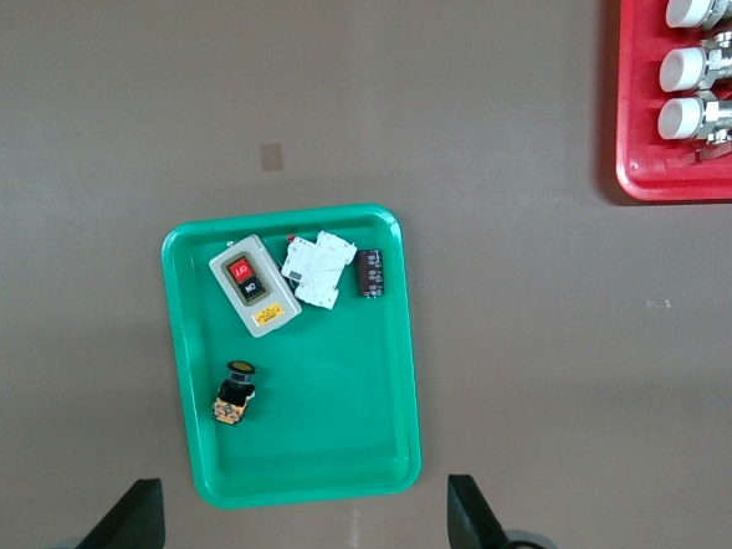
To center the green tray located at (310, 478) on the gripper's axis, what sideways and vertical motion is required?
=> 24 millimetres to the left / 181 millimetres down
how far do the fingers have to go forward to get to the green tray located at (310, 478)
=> 392 millimetres
